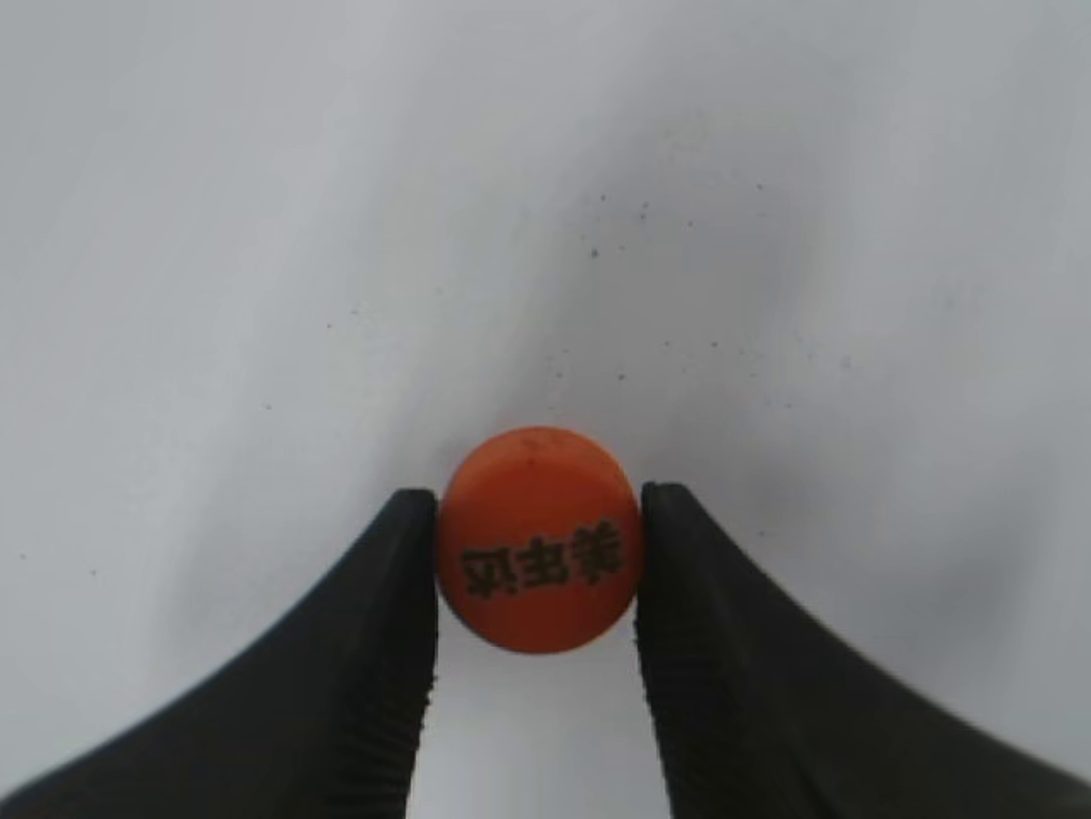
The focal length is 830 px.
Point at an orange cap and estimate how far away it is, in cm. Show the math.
Location: (537, 538)
Edge pixels: (539, 427), (539, 654)
Apparent size = 654 - 427 = 227 px
True size ≈ 3.0 cm
Depth = focal length * true size / apparent size = 830 * 3.0 / 227 = 11.0 cm
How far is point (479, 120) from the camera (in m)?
0.14
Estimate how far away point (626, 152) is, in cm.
14.3
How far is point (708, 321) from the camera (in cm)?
14.3
